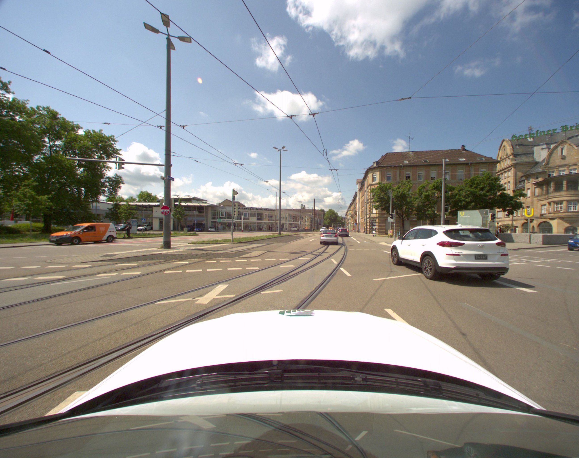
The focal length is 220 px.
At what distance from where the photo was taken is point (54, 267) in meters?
7.65

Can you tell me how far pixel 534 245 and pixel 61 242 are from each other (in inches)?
1678

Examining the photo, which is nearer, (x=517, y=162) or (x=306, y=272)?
(x=306, y=272)

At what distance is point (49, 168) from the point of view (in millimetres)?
32596

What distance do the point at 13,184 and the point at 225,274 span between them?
3786 cm

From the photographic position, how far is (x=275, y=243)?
62.1 feet

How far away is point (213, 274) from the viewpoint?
7.00 meters

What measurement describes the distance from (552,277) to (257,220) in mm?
61668

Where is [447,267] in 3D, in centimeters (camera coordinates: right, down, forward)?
(407, 103, 575)

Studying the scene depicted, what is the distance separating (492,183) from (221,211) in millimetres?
59653

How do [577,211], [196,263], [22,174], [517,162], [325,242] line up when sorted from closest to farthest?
[196,263] < [325,242] < [22,174] < [577,211] < [517,162]

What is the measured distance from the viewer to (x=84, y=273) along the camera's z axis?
6788 millimetres

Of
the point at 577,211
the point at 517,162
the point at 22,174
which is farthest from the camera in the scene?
the point at 517,162

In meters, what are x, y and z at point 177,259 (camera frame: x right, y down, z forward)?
(-5.37, 1.42, 10.00)

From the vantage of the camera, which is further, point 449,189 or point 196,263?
point 449,189

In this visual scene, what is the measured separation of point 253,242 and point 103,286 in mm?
15093

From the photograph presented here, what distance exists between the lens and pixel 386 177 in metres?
48.8

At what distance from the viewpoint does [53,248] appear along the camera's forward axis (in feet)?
49.8

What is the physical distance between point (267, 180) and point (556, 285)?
58.6 feet

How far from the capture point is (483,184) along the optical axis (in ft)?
117

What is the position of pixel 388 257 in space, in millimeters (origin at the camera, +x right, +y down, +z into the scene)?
(4386, 1339, 9972)

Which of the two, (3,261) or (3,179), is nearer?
(3,261)

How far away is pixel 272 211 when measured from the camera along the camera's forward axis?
6841cm
